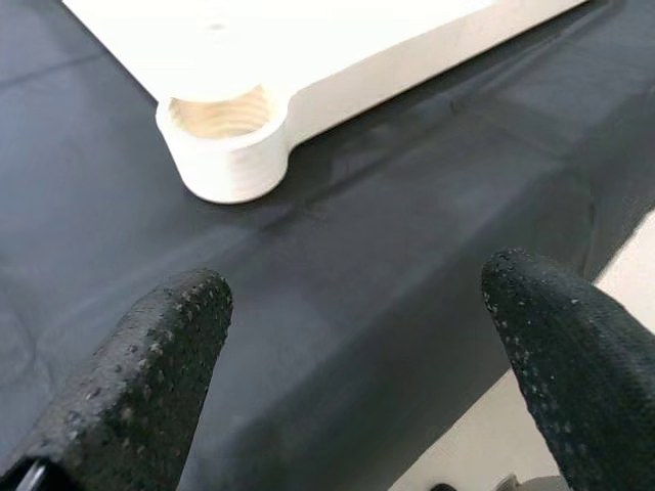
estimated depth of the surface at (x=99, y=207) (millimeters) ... 190
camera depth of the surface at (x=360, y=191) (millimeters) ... 208
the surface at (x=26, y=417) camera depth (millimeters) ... 129
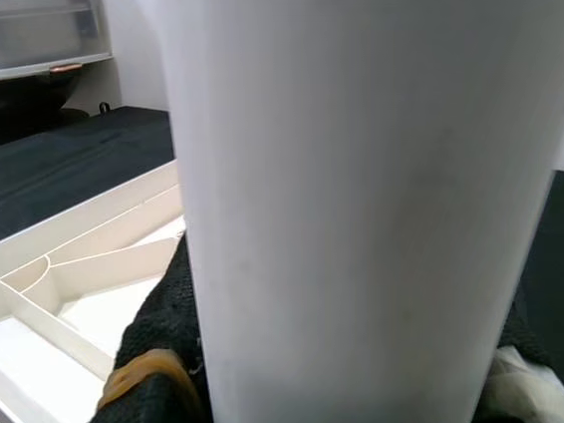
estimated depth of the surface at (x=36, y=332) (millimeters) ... 259
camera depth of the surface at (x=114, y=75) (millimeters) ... 857
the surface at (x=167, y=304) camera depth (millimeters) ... 72
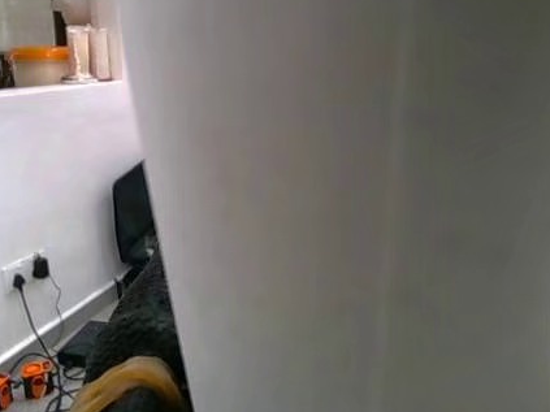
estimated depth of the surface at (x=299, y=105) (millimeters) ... 50
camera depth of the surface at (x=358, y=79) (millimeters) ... 48
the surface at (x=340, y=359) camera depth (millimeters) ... 56
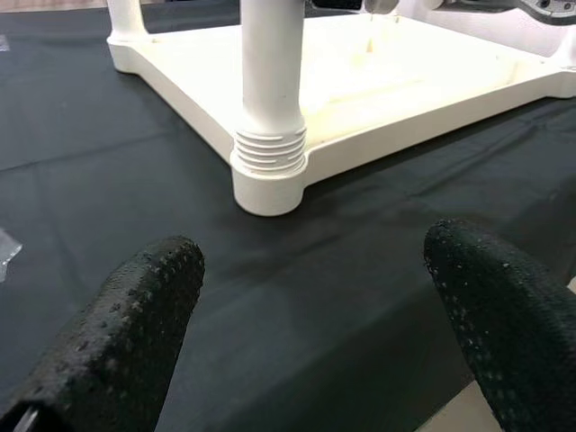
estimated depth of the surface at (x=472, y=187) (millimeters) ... 301
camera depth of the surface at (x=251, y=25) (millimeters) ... 191
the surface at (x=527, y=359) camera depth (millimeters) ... 64
